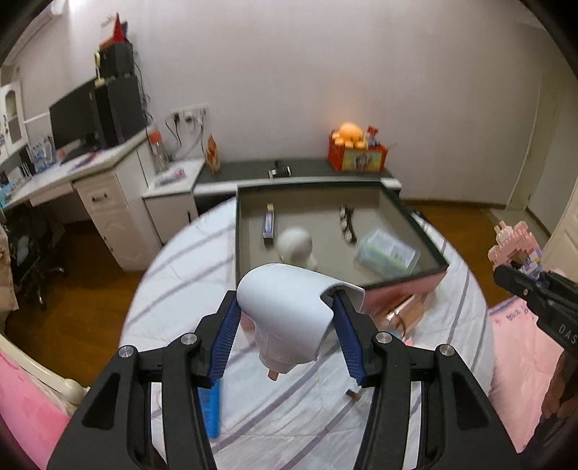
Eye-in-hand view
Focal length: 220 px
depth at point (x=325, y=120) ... 4.0 feet.
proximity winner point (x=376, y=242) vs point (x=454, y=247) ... Point (x=376, y=242).
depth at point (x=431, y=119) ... 4.0 feet.
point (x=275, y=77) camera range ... 3.3 feet.
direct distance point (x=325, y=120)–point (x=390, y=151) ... 1.8 feet.
